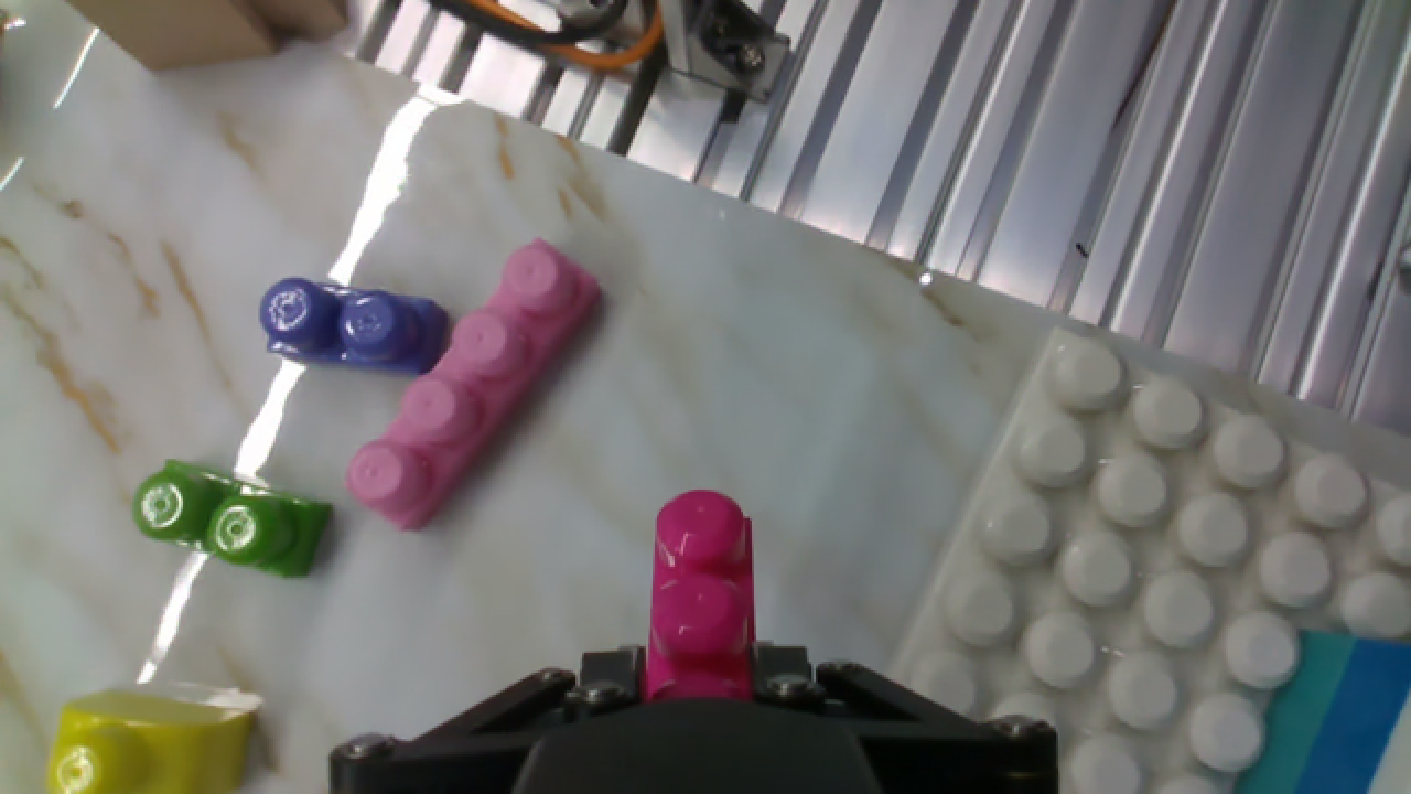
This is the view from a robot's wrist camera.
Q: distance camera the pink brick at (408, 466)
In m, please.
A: 0.376 meters
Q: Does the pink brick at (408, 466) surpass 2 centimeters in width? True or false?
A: True
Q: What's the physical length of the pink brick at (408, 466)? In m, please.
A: 0.120 meters
